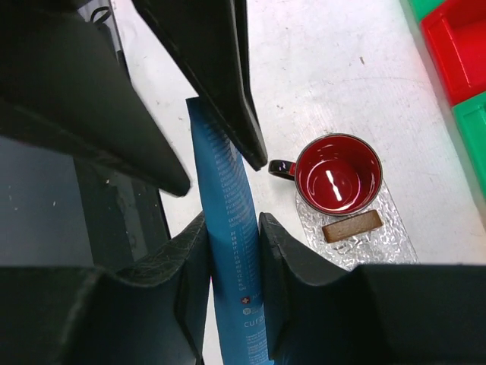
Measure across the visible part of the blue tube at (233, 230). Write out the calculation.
Physical size ≈ 1.9 cm
Edges: (209, 234), (256, 227)
Size in the image = √((256 - 209)² + (234 - 227)²) = 48 px
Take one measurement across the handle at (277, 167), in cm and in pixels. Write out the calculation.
Physical size ≈ 2.9 cm
Edges: (269, 166), (293, 171)
Size in the image = √((293 - 269)² + (171 - 166)²) = 25 px
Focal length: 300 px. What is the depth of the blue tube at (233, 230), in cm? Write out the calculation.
Distance = focal length × physical size / size in the image = 300 × 1.9 / 48 = 11.9 cm
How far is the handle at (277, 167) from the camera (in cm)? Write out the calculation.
Distance = focal length × physical size / size in the image = 300 × 2.9 / 25 = 34.8 cm
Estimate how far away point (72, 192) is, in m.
0.50
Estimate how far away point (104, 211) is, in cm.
47.6
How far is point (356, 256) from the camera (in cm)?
37.3
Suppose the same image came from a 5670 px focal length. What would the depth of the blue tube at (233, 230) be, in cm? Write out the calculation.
Distance = focal length × physical size / size in the image = 5670 × 1.9 / 48 = 224.4 cm
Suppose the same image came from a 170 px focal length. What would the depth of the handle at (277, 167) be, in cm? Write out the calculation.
Distance = focal length × physical size / size in the image = 170 × 2.9 / 25 = 19.7 cm
